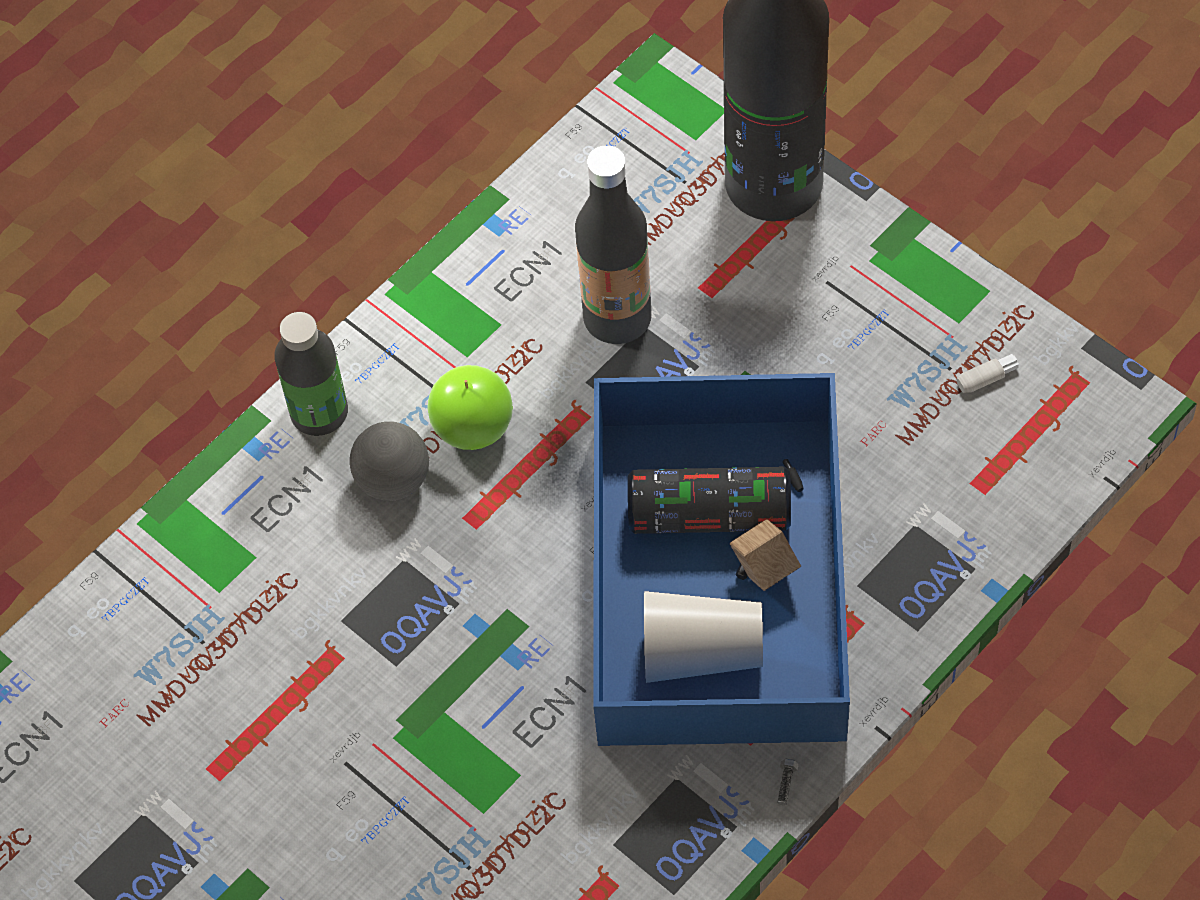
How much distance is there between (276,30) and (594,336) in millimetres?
1511

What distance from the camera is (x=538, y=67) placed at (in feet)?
12.661

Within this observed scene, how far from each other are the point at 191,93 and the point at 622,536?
1.628 m

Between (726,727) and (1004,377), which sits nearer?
(726,727)

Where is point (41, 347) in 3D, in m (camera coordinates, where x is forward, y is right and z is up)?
(3.675, -0.704, 0.129)

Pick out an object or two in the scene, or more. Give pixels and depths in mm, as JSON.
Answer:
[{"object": "ball", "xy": [389, 461], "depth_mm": 2412}, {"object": "bottle", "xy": [310, 376], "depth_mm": 2418}]

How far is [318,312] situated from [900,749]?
3.059 feet

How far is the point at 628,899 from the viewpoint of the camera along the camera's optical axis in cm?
227.8

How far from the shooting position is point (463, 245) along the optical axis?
259.1cm

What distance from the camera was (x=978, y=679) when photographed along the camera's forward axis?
339.0 cm

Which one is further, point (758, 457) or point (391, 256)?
point (391, 256)

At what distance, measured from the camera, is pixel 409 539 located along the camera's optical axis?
8.024ft

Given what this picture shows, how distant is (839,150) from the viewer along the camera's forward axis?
3771 mm

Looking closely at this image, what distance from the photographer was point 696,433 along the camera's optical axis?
248.1 centimetres

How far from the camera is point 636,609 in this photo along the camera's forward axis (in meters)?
2.400

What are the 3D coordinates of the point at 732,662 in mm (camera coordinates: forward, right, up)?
(2324, 106, -169)

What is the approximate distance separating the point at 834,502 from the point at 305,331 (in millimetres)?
455

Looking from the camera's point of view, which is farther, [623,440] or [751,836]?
[623,440]
